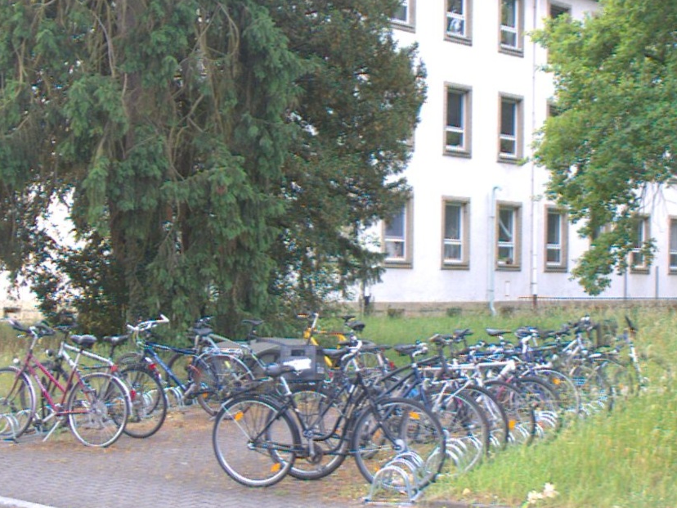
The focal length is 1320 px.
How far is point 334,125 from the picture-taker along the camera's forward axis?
23181 millimetres

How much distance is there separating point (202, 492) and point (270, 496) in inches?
24.6

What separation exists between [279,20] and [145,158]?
504cm

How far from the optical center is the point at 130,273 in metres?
21.9

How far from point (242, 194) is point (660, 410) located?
10101mm

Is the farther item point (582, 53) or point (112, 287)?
point (582, 53)

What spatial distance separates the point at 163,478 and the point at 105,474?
0.53 meters

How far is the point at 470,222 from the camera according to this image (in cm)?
4370

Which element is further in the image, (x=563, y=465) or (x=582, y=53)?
(x=582, y=53)

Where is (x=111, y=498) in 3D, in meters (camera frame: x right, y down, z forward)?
(-1.72, 1.77, 9.92)

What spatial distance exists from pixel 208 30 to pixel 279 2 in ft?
4.37

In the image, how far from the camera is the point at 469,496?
9.44 metres

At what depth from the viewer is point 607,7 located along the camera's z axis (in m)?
30.6

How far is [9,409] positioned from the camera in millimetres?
13039

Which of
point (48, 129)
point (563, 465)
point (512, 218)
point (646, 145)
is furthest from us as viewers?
point (512, 218)

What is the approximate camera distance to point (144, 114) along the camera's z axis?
18.5 meters

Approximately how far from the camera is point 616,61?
3068 cm

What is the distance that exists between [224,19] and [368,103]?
388 cm

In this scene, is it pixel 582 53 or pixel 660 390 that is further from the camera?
pixel 582 53

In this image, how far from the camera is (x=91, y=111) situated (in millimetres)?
18021

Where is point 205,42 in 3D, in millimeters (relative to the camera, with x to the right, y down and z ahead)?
(-2041, -3082, 20177)

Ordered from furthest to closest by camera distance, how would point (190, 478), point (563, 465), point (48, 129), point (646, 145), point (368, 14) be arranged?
1. point (646, 145)
2. point (368, 14)
3. point (48, 129)
4. point (190, 478)
5. point (563, 465)

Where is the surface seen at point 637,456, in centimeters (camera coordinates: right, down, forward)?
(215, 138, 958)
